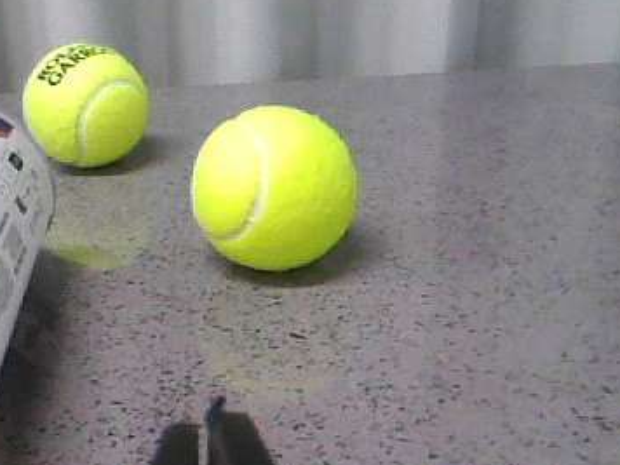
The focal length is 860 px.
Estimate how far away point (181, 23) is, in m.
0.642
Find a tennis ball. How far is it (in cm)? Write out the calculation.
Pixel: (274, 180)
Endpoints: (192, 180), (356, 195)
Apparent size = sqrt((356 - 192)^2 + (195 - 180)^2) = 165 px
Actual size ≈ 6.5 cm
Distance = focal length * actual size / apparent size = 860 * 6.5 / 165 = 33.9 cm
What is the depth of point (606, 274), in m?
0.334
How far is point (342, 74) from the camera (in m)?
0.664
